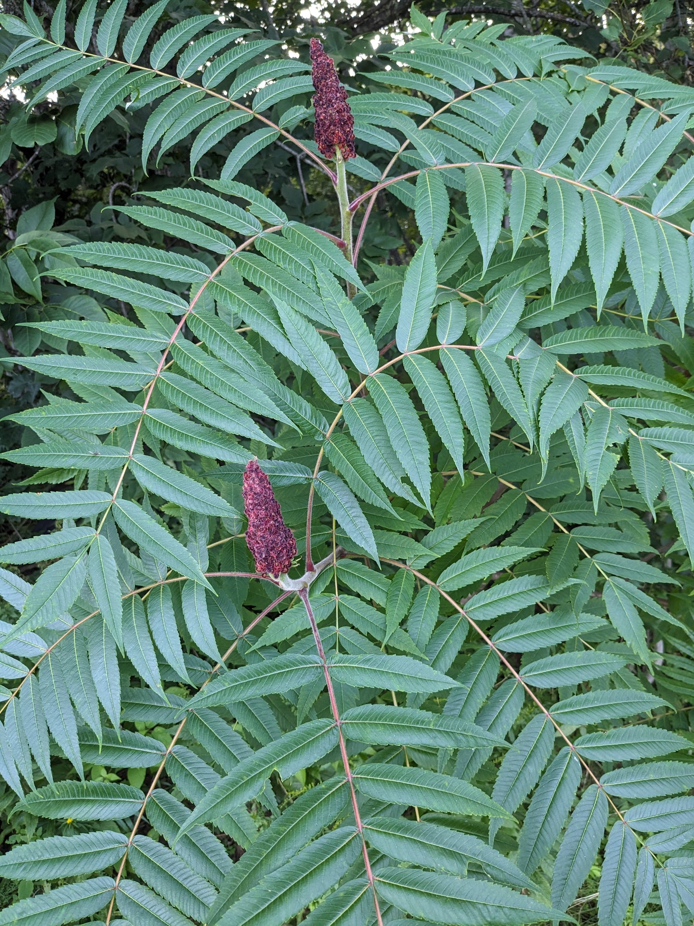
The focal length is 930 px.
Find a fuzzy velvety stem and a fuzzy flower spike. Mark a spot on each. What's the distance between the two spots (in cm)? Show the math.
Fuzzy velvety stem: pixel (344, 211), depth: about 93.8 cm
Fuzzy flower spike: pixel (330, 107), depth: about 89.3 cm
Difference in the image plane: about 8.9 cm
Depth difference = 93.8 - 89.3 = 4.5 cm
Straight-line distance = sqrt(difference in the image plane^2 + depth difference^2) = sqrt(8.9^2 + 4.5^2) = 10.0 cm
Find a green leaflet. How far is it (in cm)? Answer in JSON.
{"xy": [440, 848], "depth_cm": 66.1}
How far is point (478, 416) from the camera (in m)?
0.817
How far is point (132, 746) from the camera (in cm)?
82.0
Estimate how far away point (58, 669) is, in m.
0.809
